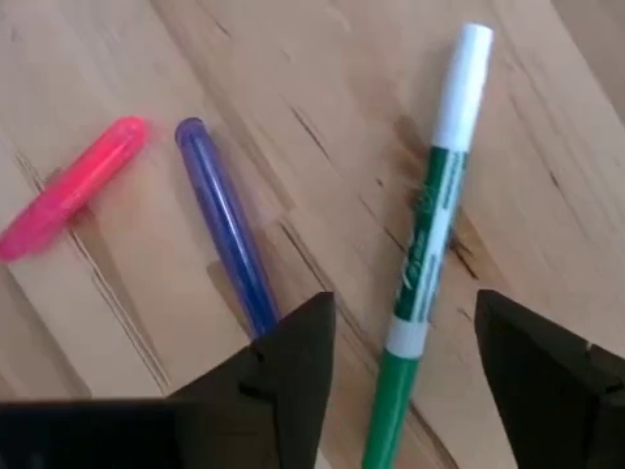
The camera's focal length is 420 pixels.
1. Which way should the wrist shift in the image, right or left, to go from hovering above the green-and-white marker at (470, 59) to hovering above the red marker at (65, 196)? Answer in JSON.
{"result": "left"}
2. If the red marker at (65, 196) and the green-and-white marker at (470, 59) were packed in a box in reverse order from how the photo shows them, which side would the red marker at (65, 196) be on, right or left? Answer in JSON.
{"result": "right"}
